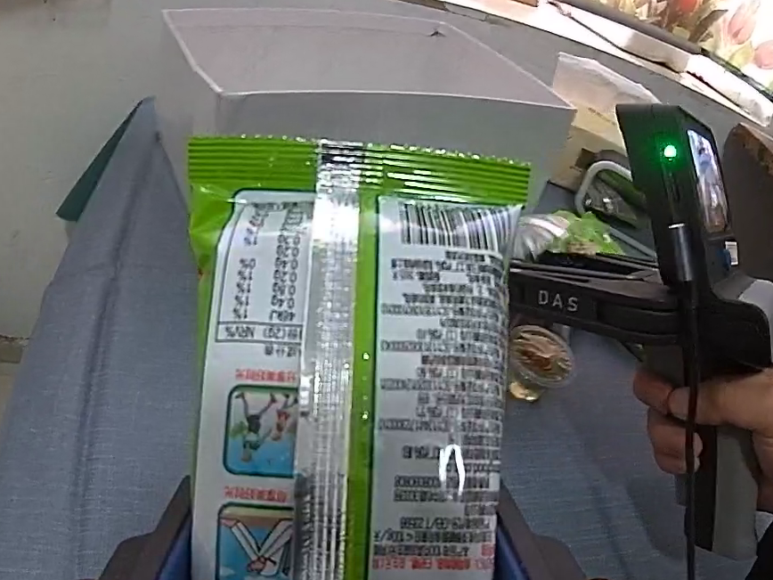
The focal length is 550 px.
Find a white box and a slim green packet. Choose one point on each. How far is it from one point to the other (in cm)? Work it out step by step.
White box: pixel (242, 69), depth ≈ 44.3 cm
Slim green packet: pixel (380, 249), depth ≈ 10.6 cm
Offset in the image plane ≈ 25.1 cm
Depth offset = 44.3 - 10.6 = 33.7 cm
Distance = √(offset in the image plane² + depth offset²) = √(25.1² + 33.7²) = 42.0 cm
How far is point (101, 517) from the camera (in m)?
0.226
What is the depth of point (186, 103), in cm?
32.8
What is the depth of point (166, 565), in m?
0.082
